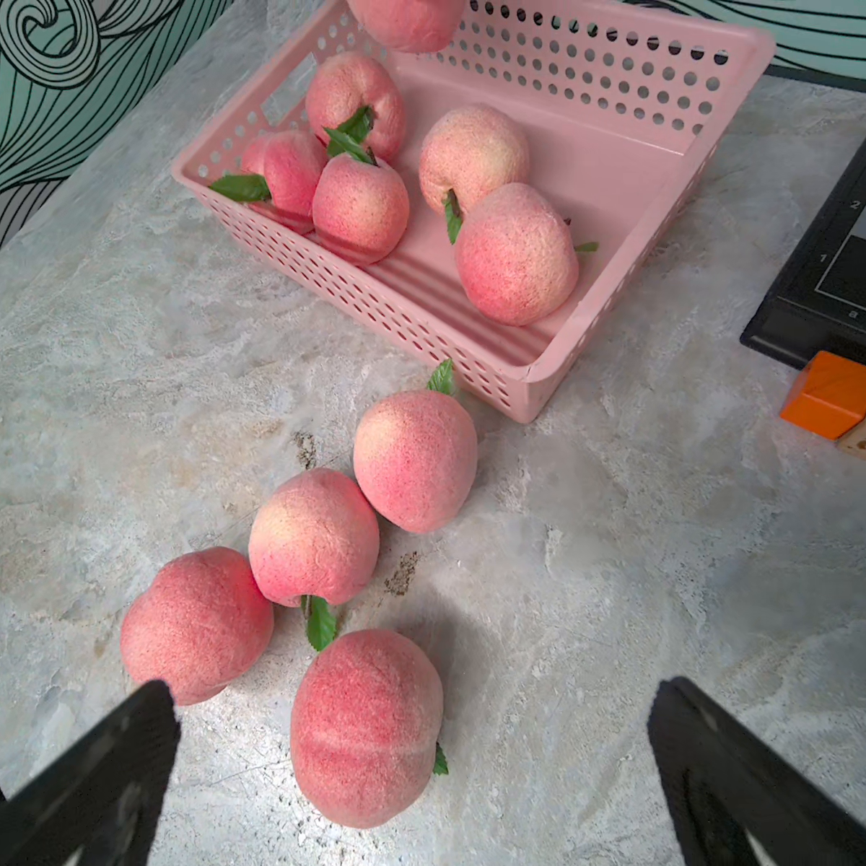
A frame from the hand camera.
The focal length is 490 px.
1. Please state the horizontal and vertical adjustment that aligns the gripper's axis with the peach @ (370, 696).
0.015 meters to the left, 0.112 meters down
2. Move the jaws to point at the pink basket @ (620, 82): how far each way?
0.156 meters to the right, 0.141 meters up
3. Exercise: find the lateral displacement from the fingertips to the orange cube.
0.226 meters to the right
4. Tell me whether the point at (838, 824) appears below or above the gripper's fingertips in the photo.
below
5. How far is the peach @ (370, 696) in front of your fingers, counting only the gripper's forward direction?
0.084 meters
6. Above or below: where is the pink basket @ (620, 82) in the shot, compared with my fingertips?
above
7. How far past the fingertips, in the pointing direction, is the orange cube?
0.176 meters
